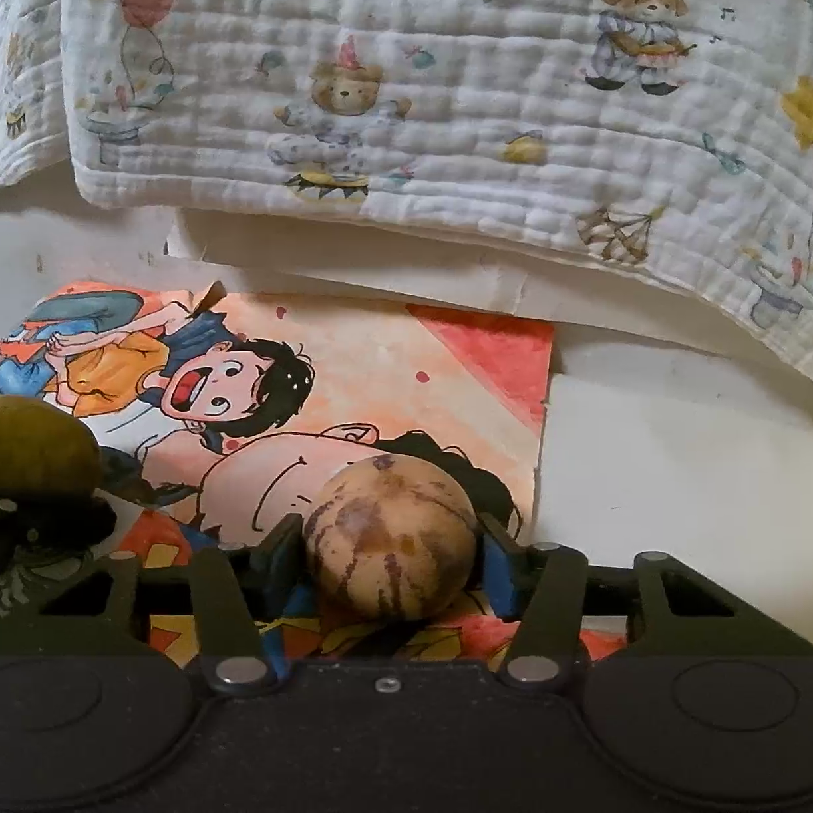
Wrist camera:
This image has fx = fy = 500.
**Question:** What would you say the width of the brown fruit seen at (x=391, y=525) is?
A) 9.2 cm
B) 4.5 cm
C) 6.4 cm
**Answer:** B

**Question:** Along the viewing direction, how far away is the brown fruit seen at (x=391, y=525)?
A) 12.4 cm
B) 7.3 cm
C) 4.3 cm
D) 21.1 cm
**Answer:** A

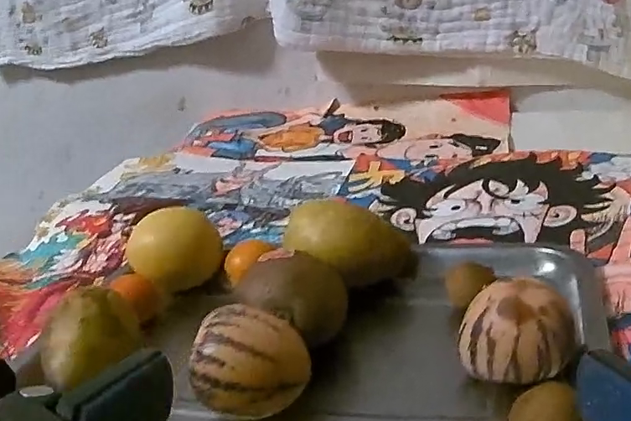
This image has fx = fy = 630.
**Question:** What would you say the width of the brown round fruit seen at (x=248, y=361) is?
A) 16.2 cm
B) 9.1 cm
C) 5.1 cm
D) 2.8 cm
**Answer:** C

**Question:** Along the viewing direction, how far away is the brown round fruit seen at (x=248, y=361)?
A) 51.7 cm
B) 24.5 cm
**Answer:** B

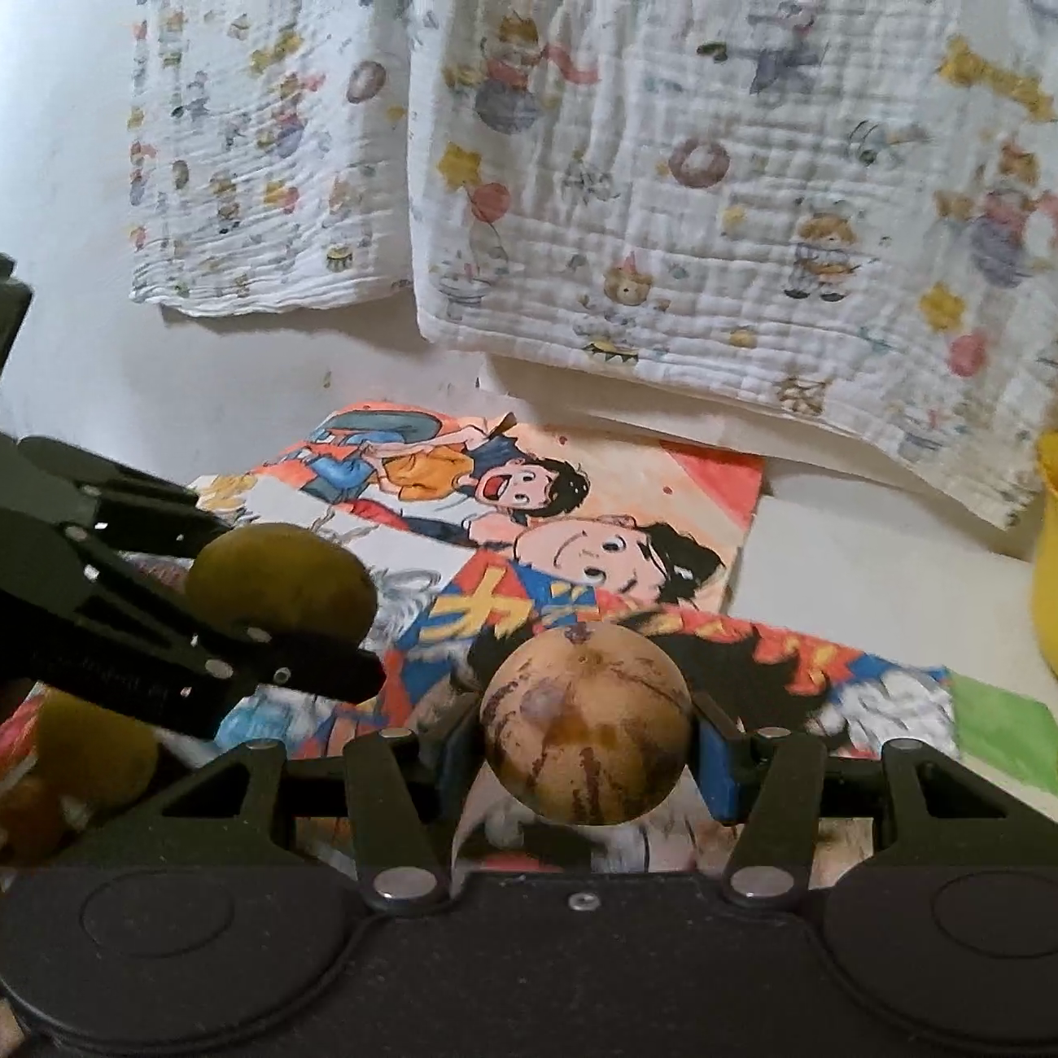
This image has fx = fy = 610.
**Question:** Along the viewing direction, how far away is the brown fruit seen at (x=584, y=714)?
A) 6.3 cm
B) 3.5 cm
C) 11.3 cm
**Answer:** C

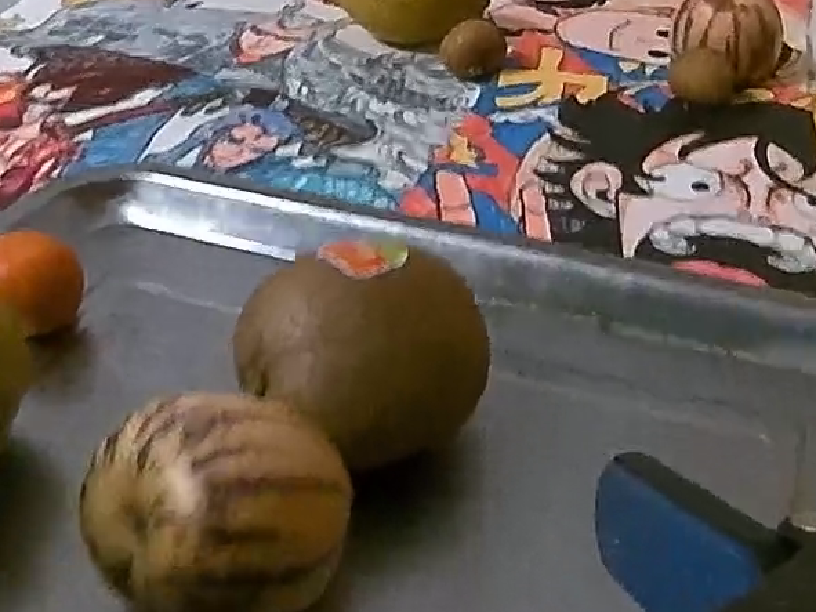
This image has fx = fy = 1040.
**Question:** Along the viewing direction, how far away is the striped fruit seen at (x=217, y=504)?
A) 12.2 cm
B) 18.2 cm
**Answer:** B

